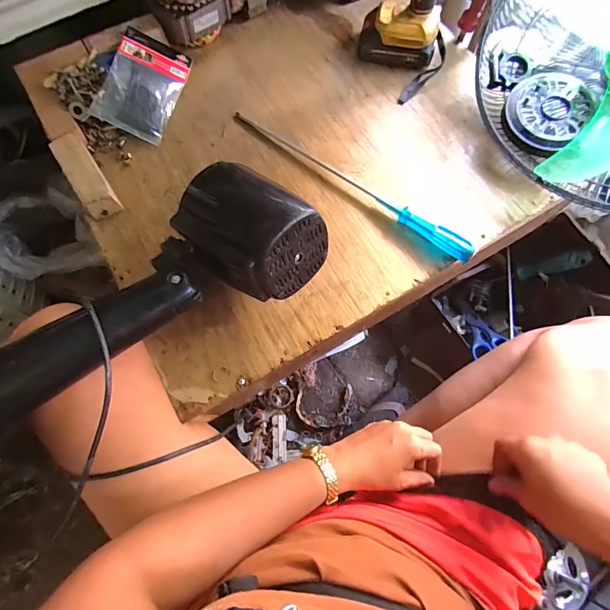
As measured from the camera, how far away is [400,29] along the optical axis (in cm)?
53.5

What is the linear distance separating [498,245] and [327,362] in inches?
14.99

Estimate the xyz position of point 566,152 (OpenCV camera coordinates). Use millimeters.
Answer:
(328, -192, 468)

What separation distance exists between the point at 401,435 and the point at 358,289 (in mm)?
178

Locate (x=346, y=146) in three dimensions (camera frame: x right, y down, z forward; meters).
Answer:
(0.060, -0.231, 0.535)

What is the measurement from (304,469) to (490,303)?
518mm

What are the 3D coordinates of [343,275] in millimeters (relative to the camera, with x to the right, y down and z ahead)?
(49, -38, 471)

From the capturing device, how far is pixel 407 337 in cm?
77.0

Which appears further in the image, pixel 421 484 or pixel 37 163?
pixel 37 163

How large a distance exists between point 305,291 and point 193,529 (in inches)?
10.89

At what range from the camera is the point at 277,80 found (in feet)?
1.859

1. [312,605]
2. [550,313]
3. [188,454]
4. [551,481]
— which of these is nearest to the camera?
[312,605]

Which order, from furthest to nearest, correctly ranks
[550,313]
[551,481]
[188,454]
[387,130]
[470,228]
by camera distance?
[550,313]
[387,130]
[470,228]
[188,454]
[551,481]

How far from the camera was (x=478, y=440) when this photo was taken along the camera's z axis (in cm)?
44.1

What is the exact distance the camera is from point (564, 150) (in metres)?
0.466

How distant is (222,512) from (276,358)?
17.0 centimetres

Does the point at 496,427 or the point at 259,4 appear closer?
the point at 496,427

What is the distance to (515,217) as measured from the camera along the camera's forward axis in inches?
19.50

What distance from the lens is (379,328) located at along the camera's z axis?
2.561ft

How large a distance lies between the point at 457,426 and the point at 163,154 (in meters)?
0.552

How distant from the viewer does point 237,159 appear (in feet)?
1.734

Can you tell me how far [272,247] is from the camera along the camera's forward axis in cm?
33.7

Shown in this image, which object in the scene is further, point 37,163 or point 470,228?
point 37,163
